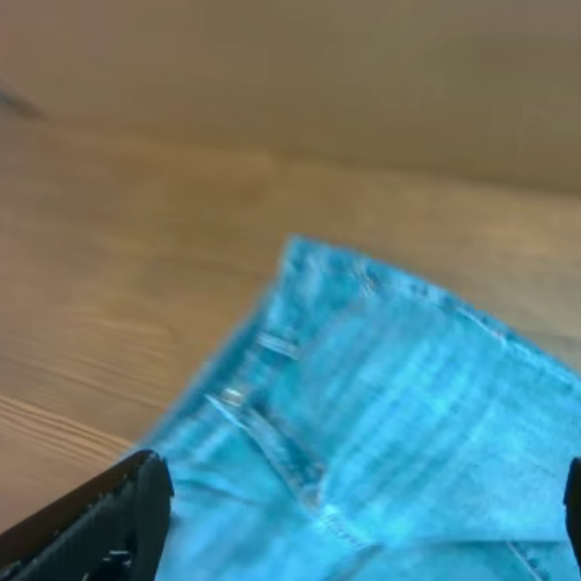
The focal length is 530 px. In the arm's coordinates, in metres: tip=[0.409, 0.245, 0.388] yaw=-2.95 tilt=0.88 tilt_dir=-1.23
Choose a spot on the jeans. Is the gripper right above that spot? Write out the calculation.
Jeans: at (388, 422)
Spot straight below the gripper: (443, 519)
Error right in the picture ≈ -0.041 m
Error up in the picture ≈ 0.072 m
Picture right, in the arm's axes = (cos(yaw), sin(yaw)) = (cos(-2.95), sin(-2.95)) = (-0.982, -0.190)
Picture up, in the arm's axes = (-sin(yaw), cos(yaw)) = (0.190, -0.982)
Move = error right * picture right + error up * picture up = -0.041 * (-0.982, -0.190) + 0.072 * (0.190, -0.982) = (0.054, -0.063) m
Goal = tip + move = (0.409, 0.245) + (0.054, -0.063) = (0.463, 0.182) m
Distance to move = sqrt(0.054^2 + (-0.063)^2) = 0.083 m
Lined up (within 0.02 m)? 0.083 >= 0.02, so no
